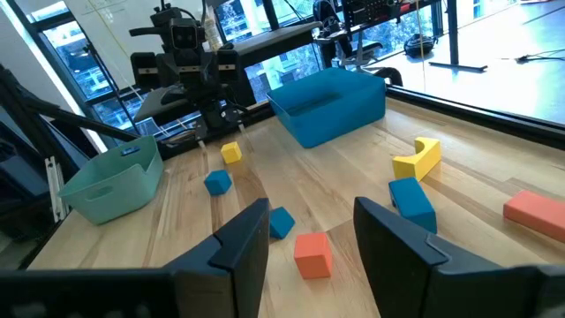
width check, the small blue cube at pixel (218, 181) vs 4 inches: is it wider Answer: no
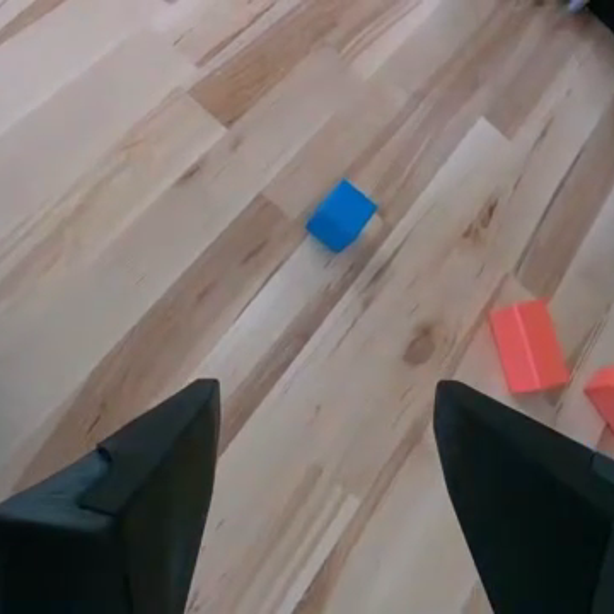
width check, the blue block at pixel (341, 215) vs 0.8 inches: is it wider Answer: yes
